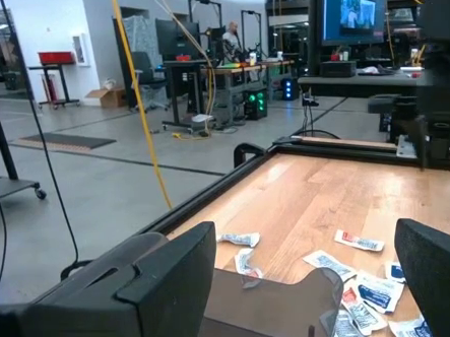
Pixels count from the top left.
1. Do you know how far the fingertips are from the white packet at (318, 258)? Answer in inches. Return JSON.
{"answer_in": 12.1}
